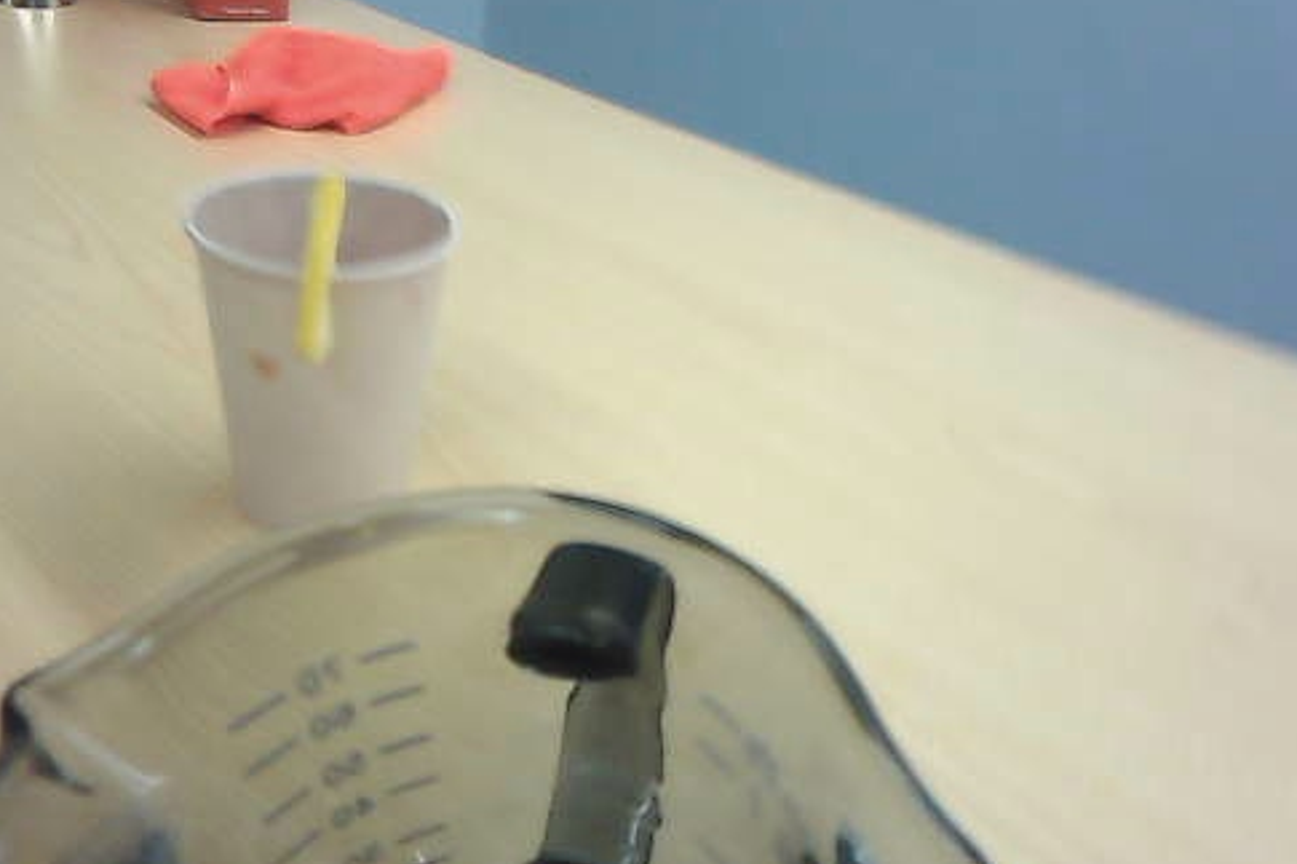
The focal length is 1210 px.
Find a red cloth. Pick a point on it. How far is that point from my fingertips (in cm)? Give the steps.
Where the fingertips would meet: at (492, 860), depth: about 9.6 cm
Red cloth: at (290, 76), depth: about 70.7 cm
Forward = object depth - fingertip depth = 70.7 - 9.6 = 61.1 cm
Right of the fingertips: about -17.5 cm
Down from the fingertips: about -21.7 cm
Straight-line distance = sqrt(forward^2 + right^2 + down^2) = sqrt(61.1^2 + (-17.5)^2 + (-21.7)^2) = 67.2 cm
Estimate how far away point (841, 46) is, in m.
1.85
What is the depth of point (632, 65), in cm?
224.0
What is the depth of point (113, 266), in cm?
50.8
